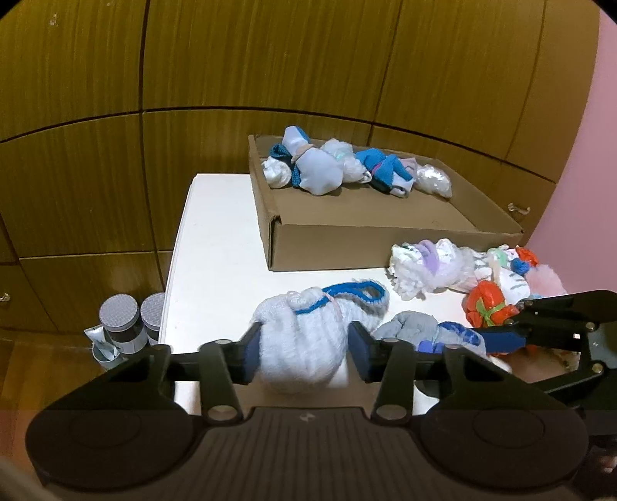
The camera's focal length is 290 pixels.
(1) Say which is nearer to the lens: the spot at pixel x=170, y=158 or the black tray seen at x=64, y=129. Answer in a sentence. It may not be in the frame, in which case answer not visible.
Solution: not visible
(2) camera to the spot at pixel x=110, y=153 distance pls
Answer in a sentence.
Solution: The photo places the spot at pixel x=110, y=153 at a depth of 37.0 cm.
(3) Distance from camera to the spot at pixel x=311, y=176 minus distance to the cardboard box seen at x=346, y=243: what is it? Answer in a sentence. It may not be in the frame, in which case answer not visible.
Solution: Depth-wise, the spot at pixel x=311, y=176 exceeds the cardboard box seen at x=346, y=243 by 9.8 cm.
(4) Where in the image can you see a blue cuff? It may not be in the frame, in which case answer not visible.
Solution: x=309, y=335
